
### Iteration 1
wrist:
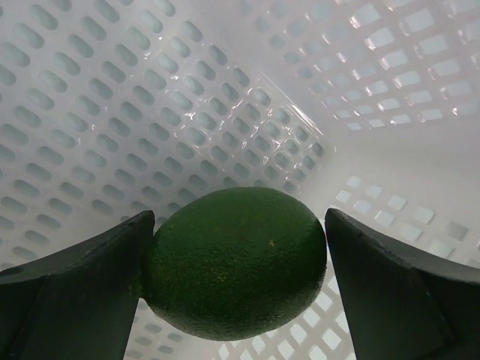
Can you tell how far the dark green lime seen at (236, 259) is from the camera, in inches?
4.1 in

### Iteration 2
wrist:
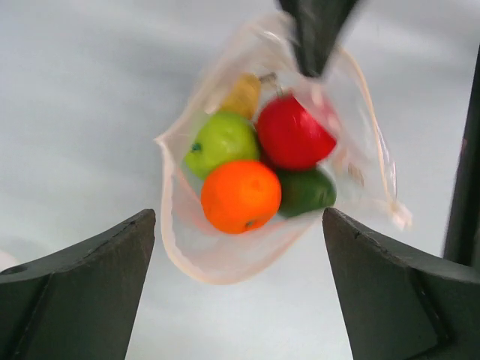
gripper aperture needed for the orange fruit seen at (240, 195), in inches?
2.9 in
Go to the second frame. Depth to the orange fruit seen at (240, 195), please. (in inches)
9.6 in
